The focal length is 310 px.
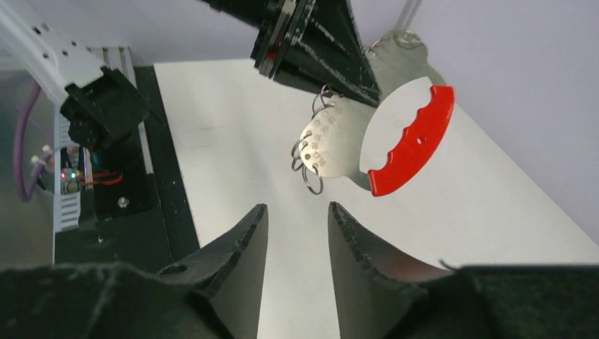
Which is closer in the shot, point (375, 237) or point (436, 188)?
point (375, 237)

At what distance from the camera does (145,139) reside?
0.507 meters

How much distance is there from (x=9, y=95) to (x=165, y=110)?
0.241 metres

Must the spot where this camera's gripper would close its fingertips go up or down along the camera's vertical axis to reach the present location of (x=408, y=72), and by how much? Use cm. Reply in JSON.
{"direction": "up", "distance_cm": 9.6}

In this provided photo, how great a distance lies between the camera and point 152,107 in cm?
55.7

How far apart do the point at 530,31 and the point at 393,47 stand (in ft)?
1.886

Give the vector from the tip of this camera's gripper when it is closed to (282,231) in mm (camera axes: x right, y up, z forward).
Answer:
(-24, -71, 308)

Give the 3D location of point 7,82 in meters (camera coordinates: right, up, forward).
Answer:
(-0.498, 0.153, 0.515)

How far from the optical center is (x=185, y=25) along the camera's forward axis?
2.150 feet

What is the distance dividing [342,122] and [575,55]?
1.977 ft

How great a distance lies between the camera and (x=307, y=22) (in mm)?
204

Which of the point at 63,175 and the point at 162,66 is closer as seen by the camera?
the point at 63,175

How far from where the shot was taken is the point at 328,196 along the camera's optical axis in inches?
20.26

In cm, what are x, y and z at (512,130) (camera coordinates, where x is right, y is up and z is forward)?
(48.2, 9.4, 68.5)

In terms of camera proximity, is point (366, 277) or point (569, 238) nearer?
point (366, 277)

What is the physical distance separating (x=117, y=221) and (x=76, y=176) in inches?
3.79

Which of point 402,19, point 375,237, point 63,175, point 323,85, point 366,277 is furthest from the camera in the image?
point 402,19

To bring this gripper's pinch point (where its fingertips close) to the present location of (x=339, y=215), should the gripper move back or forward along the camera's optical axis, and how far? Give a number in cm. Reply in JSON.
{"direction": "back", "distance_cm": 2.5}

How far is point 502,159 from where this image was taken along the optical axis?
0.685 meters

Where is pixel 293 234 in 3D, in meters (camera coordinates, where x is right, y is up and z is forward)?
(-0.010, -0.094, 0.456)

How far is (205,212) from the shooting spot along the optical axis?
1.473 ft

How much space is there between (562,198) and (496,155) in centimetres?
15.0

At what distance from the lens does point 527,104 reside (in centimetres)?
64.7

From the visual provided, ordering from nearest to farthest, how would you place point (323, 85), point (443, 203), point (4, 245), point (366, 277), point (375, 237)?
point (366, 277)
point (375, 237)
point (323, 85)
point (4, 245)
point (443, 203)

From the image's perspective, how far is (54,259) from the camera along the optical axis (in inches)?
14.39

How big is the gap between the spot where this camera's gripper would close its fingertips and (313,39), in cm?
12.4

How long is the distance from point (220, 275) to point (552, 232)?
0.722m
